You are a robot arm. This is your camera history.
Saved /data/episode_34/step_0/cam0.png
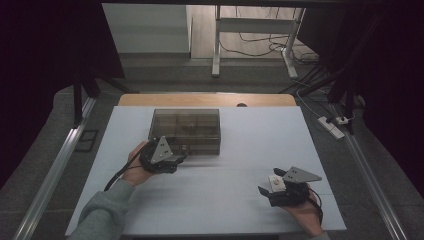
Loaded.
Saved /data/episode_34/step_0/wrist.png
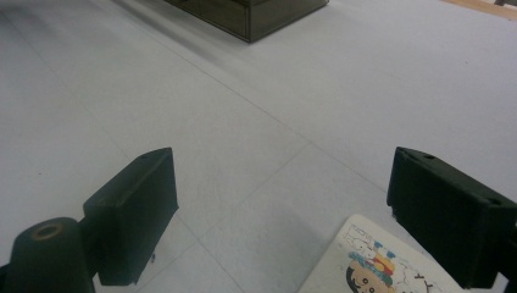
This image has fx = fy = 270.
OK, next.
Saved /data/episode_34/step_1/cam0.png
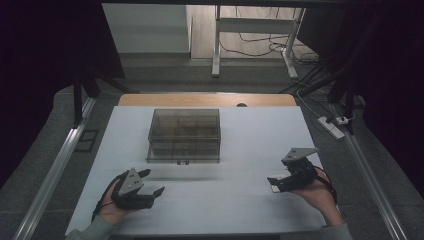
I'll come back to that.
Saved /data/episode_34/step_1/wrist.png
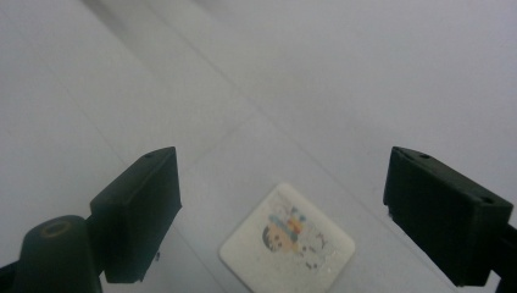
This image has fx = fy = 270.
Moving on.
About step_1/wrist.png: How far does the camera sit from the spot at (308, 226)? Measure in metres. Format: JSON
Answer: {"value_m": 0.159}
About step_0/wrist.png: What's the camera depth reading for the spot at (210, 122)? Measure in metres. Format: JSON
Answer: {"value_m": 0.189}
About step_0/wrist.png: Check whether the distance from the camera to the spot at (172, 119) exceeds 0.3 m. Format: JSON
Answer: {"value": false}
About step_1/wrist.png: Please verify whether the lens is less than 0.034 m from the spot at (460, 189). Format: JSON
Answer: {"value": false}
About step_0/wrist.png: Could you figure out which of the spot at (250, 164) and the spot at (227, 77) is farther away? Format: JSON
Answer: {"value": "spot at (227, 77)"}
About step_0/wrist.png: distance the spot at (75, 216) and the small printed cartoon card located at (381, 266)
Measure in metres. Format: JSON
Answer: {"value_m": 0.159}
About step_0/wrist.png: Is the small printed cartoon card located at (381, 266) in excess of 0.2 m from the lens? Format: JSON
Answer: {"value": false}
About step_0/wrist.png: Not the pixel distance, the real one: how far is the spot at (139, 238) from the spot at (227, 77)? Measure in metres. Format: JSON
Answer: {"value_m": 0.173}
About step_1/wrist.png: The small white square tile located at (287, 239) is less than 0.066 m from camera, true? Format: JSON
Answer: {"value": false}
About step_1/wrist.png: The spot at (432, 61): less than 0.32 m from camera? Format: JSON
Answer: {"value": true}
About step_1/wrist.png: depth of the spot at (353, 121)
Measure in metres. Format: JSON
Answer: {"value_m": 0.189}
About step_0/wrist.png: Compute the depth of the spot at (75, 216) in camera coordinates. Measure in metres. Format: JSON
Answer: {"value_m": 0.142}
